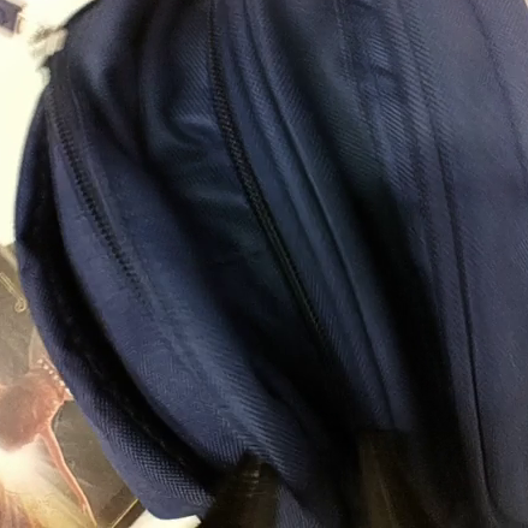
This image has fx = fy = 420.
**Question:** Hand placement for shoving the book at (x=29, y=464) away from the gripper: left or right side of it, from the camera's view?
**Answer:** Right

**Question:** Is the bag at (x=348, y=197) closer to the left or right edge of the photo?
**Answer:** Right

